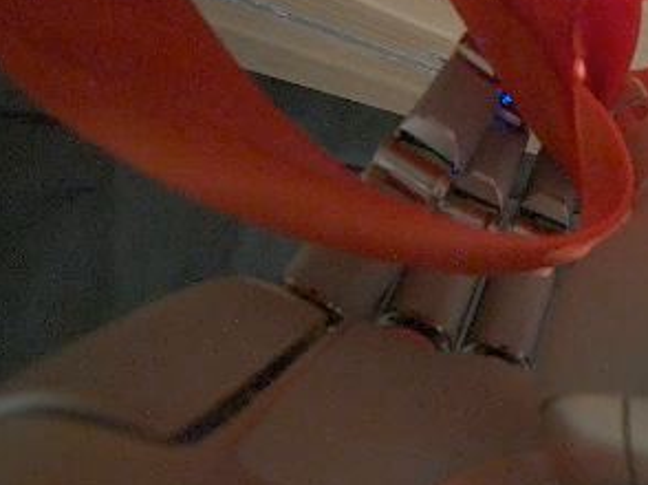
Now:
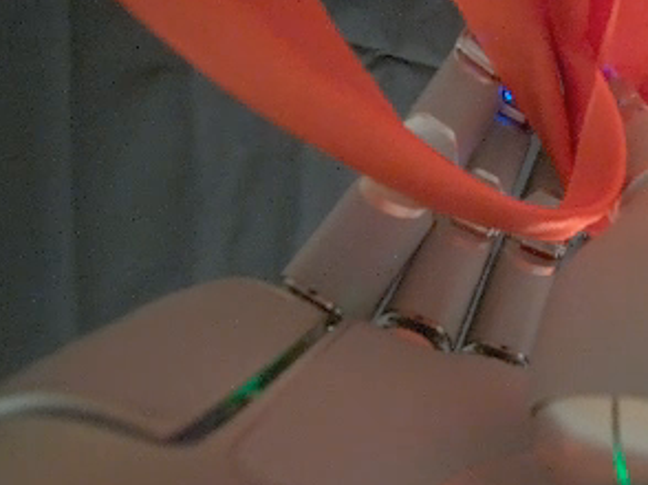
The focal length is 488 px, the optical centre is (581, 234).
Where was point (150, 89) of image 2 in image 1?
[66, 216]
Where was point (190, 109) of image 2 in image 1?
[111, 233]
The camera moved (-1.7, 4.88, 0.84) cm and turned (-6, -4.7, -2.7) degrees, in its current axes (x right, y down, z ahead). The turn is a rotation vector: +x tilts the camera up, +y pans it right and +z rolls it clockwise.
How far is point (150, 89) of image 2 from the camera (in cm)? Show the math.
Same point in image 1: (66, 216)
Lens distortion: small, but non-square pixels can throw off triangulation
Depth by eye ≈ 51.0 cm
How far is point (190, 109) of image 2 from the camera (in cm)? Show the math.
Same point in image 1: (111, 233)
Lens distortion: small, but non-square pixels can throw off triangulation
Depth by eye ≈ 53.2 cm
